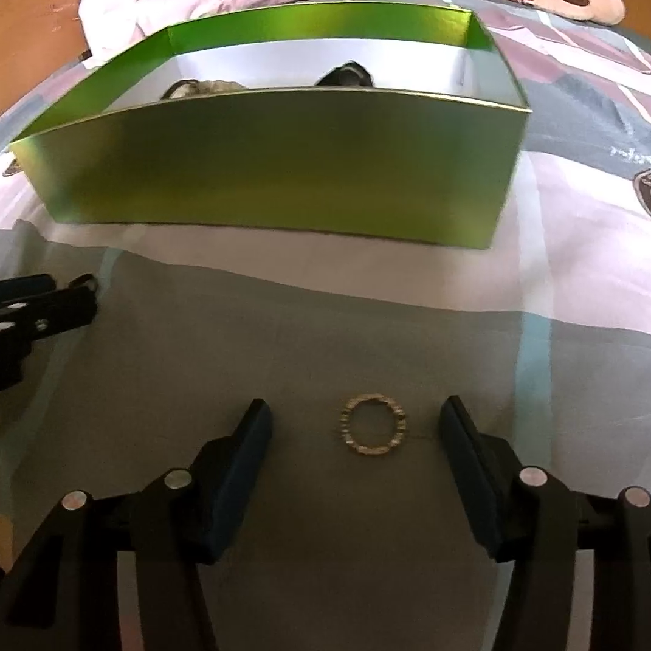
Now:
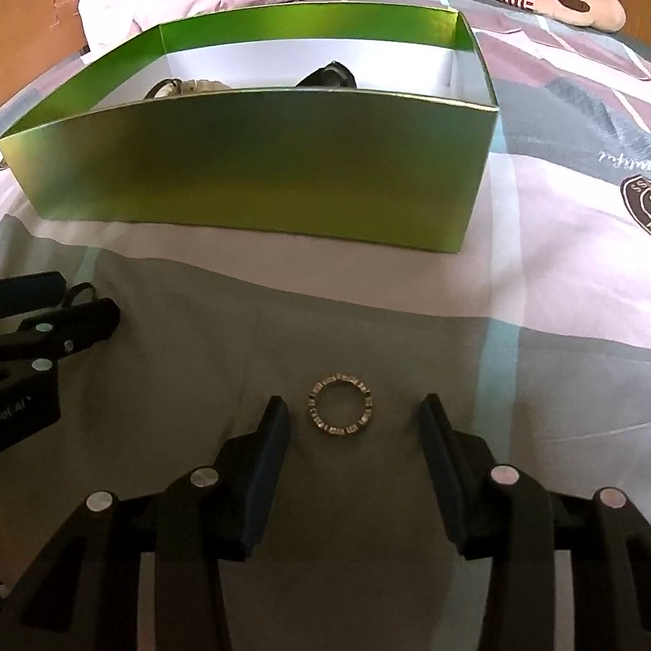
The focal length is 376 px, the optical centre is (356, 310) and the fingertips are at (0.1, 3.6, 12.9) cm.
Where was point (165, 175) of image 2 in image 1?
[186, 176]
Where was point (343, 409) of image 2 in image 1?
[370, 410]
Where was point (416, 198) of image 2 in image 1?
[444, 196]
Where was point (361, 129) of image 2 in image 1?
[383, 128]
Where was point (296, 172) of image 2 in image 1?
[323, 171]
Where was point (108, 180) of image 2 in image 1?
[125, 182]
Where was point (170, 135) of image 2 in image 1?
[188, 136]
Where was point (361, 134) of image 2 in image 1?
[384, 132]
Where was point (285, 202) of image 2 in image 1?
[310, 200]
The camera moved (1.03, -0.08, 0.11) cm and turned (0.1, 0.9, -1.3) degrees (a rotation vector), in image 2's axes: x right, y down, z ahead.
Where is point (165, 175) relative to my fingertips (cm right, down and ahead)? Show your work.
In image 1: (186, 176)
Lens distortion: too large to triangulate
Estimated depth ≈ 14.7 cm
Right of the camera ≈ -8.7 cm
Down from the camera ≈ -6.1 cm
Offset = (right, down, depth) - fingertips = (-8.7, -6.1, 14.7) - (0.1, 3.6, 12.9) = (-8.8, -9.7, 1.8) cm
Between the fingers? no
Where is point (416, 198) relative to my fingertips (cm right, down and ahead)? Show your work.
In image 1: (444, 196)
Lens distortion: too large to triangulate
Estimated depth ≈ 13.9 cm
Right of the camera ≈ 2.3 cm
Down from the camera ≈ -4.3 cm
Offset = (right, down, depth) - fingertips = (2.3, -4.3, 13.9) - (0.1, 3.6, 12.9) = (2.2, -7.9, 1.0) cm
Between the fingers? no
